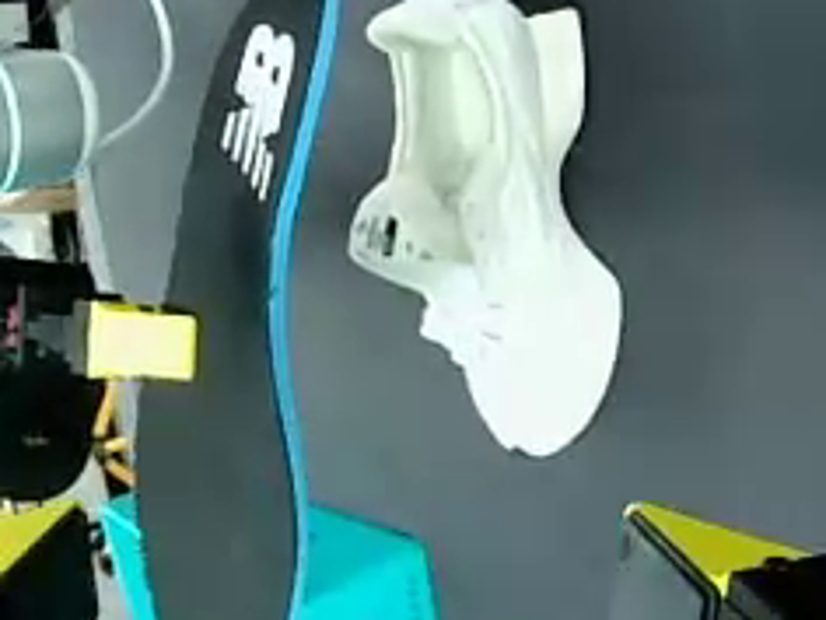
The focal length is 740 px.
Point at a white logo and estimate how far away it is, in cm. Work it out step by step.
Location: (267, 64)
Edges: (244, 173), (270, 28)
Apparent size = √((270 − 244)² + (173 − 28)²) = 147 px
Actual size ≈ 5.0 cm
Depth = focal length × actual size ÷ apparent size = 740 × 5.0 ÷ 147 = 25.2 cm
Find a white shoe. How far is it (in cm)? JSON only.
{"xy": [470, 229], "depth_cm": 37.6}
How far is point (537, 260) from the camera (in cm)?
40.1
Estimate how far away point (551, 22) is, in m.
0.417
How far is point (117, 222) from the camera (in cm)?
100.7
